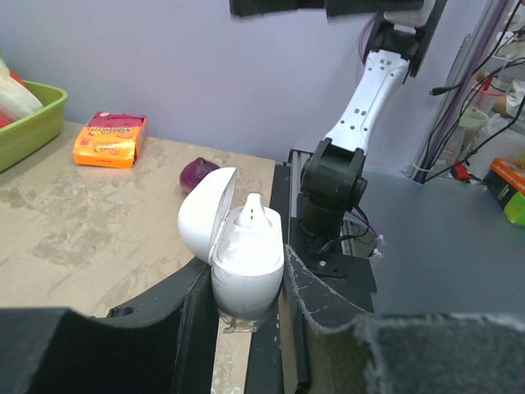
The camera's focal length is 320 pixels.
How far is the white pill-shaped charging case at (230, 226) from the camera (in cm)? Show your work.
True span: about 5.2 cm
Edges: (205, 178), (271, 303)
Apparent span = sqrt((271 - 205)^2 + (303 - 178)^2) = 141 px
Distance = focal length * true span / apparent span = 320 * 5.2 / 141 = 11.8 cm
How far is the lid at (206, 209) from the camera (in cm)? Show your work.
True span: about 1.6 cm
Edges: (184, 201), (225, 216)
Apparent span = sqrt((225 - 184)^2 + (216 - 201)^2) = 44 px
Distance = focal length * true span / apparent span = 320 * 1.6 / 44 = 11.6 cm
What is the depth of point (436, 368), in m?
0.030
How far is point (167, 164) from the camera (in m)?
0.637
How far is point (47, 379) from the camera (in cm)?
3.3
